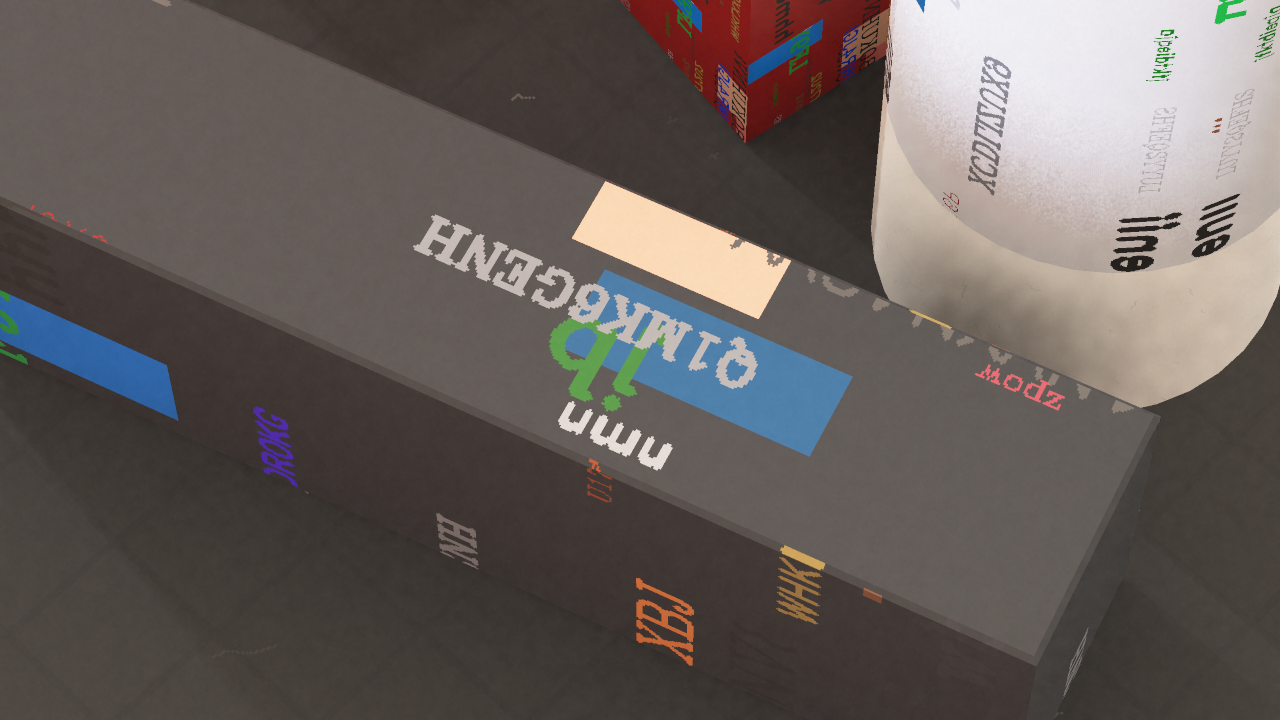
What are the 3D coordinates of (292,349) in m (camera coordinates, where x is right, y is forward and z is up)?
(-0.046, 0.546, 0.001)

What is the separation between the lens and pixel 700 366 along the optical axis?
53.9cm

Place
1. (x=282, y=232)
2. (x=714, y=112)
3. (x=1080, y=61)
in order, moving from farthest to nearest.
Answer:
(x=714, y=112), (x=282, y=232), (x=1080, y=61)

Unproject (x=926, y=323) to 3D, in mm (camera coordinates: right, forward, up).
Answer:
(37, 542, 5)

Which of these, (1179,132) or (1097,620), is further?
(1097,620)

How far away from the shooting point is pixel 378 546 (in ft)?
1.902

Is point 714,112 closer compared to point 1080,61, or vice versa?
point 1080,61

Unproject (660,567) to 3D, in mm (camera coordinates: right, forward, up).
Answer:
(3, 548, -27)

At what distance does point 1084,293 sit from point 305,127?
4.20 inches

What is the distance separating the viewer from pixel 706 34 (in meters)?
0.600

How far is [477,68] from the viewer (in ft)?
2.027

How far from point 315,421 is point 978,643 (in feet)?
0.324

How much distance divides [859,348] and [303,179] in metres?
0.077

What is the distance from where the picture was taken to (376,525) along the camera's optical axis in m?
0.581

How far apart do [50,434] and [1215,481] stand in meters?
0.164

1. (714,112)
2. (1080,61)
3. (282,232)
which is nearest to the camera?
(1080,61)

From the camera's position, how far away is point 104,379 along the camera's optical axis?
1.916 ft

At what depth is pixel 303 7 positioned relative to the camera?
623 mm

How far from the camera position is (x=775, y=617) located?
54.4 cm

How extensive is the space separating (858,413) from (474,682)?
0.072 meters

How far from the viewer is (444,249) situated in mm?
547

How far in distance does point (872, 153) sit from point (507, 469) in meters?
0.094
